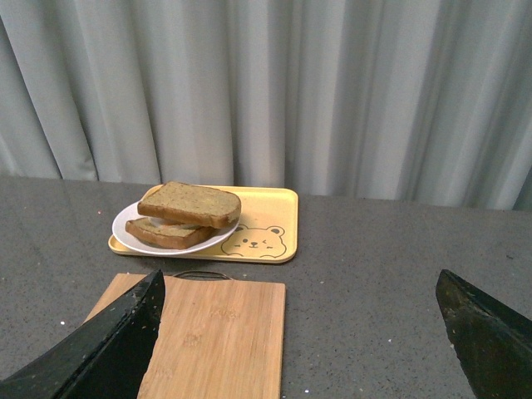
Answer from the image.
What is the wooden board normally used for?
Cutting food on

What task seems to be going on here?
Handling slices of bread, perhaps to make a sandwich

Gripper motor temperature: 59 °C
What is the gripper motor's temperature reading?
The gripper motor's temperature reads 59 °C.

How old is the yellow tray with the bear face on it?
I can't tell the tray's age from the photo.

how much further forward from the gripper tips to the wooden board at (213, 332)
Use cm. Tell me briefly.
17.9 centimetres or so.

